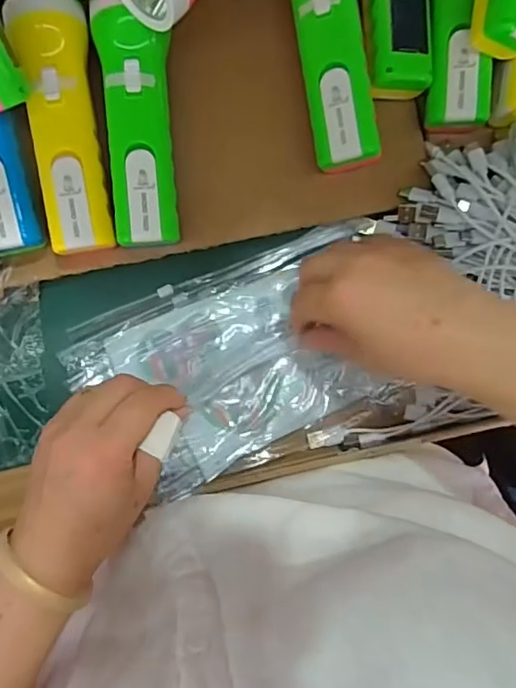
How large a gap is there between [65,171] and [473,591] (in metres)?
0.334

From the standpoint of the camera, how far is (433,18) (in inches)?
14.84

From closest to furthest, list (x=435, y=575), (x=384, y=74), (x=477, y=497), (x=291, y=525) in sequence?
(x=435, y=575) < (x=291, y=525) < (x=384, y=74) < (x=477, y=497)

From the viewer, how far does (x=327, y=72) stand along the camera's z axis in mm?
359

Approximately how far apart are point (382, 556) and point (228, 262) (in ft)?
0.767

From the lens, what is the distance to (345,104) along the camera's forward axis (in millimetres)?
357

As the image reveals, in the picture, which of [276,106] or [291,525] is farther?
[276,106]

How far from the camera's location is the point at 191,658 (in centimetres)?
26.0

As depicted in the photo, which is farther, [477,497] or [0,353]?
[477,497]

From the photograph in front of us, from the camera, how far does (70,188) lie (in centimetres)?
34.6

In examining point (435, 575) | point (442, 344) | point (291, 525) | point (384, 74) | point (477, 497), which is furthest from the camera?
point (477, 497)

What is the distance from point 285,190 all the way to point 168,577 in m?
0.276

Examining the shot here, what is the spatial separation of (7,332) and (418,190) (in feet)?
1.044

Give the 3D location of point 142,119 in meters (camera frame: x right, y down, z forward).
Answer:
(-0.077, -0.148, 0.350)

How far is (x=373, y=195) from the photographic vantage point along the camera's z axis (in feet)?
1.289

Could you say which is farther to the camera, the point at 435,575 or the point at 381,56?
the point at 381,56

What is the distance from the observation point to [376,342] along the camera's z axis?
30.6 cm

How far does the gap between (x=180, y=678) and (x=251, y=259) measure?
274 mm

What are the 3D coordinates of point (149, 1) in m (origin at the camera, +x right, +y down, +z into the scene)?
(-0.068, -0.213, 0.331)

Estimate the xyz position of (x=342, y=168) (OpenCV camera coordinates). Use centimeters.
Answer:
(5.8, -12.2, 37.8)

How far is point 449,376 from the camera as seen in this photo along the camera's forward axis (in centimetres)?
30.4

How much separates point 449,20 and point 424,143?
7.9 cm

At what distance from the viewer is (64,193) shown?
0.346 m
